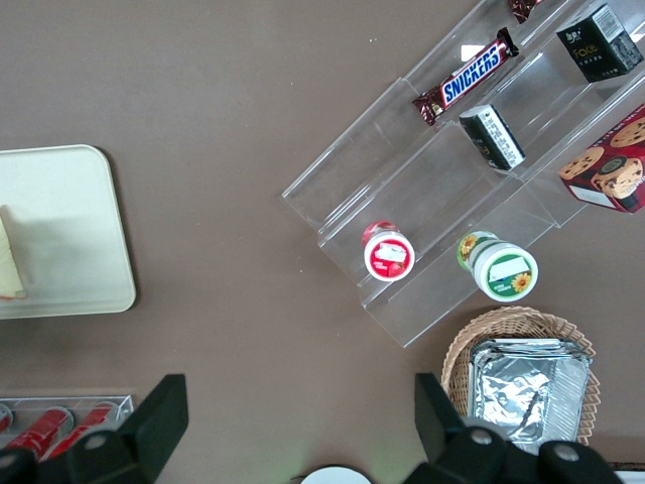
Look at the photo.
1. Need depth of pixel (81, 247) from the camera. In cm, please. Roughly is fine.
Approximately 62 cm.
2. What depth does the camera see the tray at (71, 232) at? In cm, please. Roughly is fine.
It's roughly 62 cm from the lens.
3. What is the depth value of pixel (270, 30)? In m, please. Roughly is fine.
Estimated at 0.54 m.
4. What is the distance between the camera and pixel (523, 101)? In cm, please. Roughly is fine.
Roughly 54 cm from the viewpoint.
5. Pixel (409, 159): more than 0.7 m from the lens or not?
No
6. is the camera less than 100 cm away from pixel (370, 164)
Yes
